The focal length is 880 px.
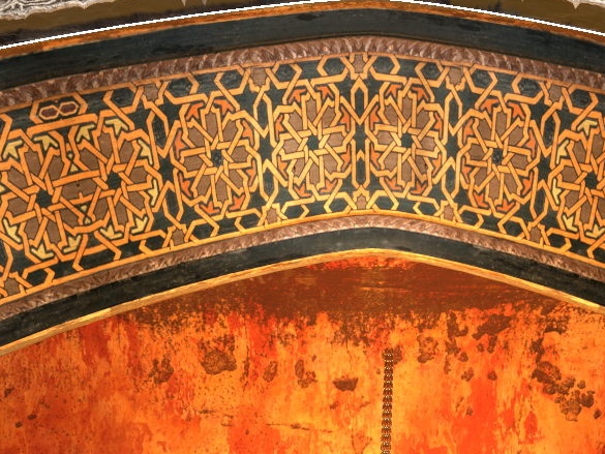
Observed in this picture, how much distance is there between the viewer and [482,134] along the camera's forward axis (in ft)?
11.4

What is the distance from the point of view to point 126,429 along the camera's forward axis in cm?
556

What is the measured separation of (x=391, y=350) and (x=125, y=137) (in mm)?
2364

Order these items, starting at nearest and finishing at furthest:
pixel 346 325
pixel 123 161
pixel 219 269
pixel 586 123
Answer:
1. pixel 586 123
2. pixel 123 161
3. pixel 219 269
4. pixel 346 325

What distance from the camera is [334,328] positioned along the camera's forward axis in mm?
5352

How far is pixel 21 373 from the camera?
5.66 m

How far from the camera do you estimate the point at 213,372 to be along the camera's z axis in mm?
5522

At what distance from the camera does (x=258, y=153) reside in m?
3.63

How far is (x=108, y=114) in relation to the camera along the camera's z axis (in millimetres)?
3350

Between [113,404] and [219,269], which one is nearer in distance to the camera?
[219,269]

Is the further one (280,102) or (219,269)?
(219,269)

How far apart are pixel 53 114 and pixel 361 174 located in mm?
1214

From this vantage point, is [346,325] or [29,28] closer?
[29,28]

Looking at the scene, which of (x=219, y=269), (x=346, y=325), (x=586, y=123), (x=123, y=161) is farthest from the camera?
(x=346, y=325)

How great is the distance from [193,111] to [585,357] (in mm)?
3042

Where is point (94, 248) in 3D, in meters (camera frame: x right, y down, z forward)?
(-0.79, 0.09, 3.58)

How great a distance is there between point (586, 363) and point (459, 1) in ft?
9.20

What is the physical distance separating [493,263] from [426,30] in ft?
3.35

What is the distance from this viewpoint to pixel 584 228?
3.41m

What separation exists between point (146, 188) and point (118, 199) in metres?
0.11

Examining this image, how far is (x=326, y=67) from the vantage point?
351cm

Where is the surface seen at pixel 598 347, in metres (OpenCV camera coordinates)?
(1.83, 0.73, 5.22)

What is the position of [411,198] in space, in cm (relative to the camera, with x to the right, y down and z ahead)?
(46, -12, 378)
